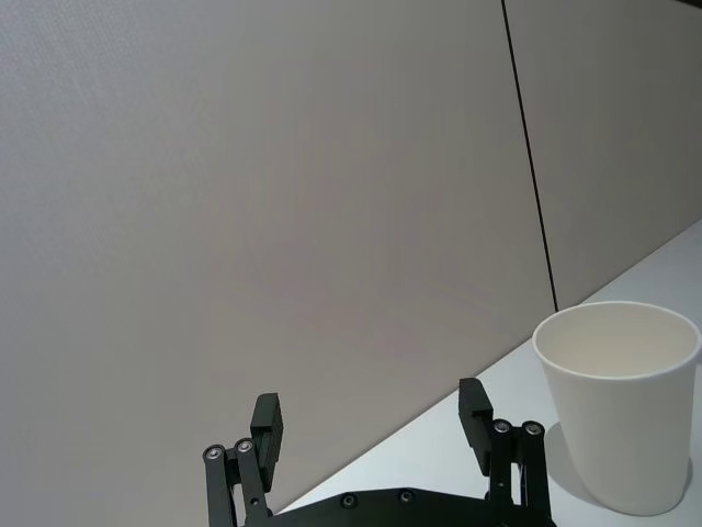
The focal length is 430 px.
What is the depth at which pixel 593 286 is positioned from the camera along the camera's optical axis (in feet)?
1.73

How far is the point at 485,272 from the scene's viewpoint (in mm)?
431

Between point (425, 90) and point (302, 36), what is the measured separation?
4.56 inches

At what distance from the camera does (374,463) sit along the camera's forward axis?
367 millimetres

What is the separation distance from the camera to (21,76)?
0.788ft

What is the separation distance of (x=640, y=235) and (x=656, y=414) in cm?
41.4

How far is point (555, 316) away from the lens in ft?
0.96

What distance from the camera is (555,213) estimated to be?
1.553ft

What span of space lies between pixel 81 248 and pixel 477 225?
32.8 cm

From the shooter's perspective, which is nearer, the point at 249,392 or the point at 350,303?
the point at 249,392

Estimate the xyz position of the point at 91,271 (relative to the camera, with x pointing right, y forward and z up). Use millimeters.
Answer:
(-162, 265, -9)

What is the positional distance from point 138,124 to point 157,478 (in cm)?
23.8

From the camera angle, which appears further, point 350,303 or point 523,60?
point 523,60

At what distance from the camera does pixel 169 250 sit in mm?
287

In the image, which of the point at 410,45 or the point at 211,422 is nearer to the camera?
the point at 211,422

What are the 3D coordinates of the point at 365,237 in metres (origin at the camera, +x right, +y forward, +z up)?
(0.011, 0.359, 0.016)

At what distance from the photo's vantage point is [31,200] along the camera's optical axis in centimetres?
24.7
